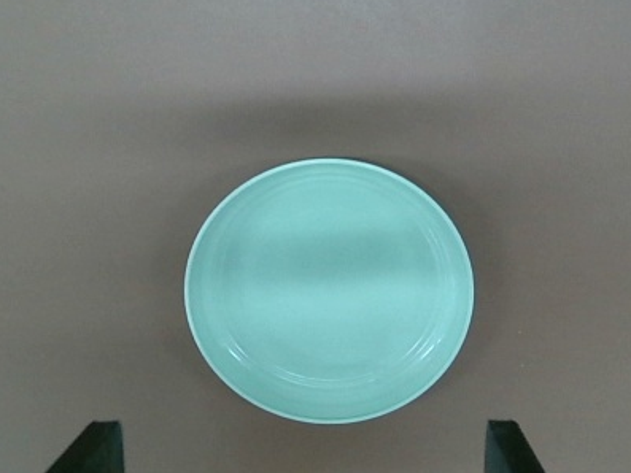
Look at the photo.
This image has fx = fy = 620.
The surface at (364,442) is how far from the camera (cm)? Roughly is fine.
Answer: Roughly 49 cm.
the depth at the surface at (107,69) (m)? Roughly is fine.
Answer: Roughly 0.41 m.
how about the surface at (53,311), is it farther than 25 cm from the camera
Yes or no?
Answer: Yes.
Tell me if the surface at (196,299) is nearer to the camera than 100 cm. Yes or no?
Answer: Yes.
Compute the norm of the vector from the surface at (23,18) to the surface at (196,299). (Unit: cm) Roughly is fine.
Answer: Roughly 22 cm.
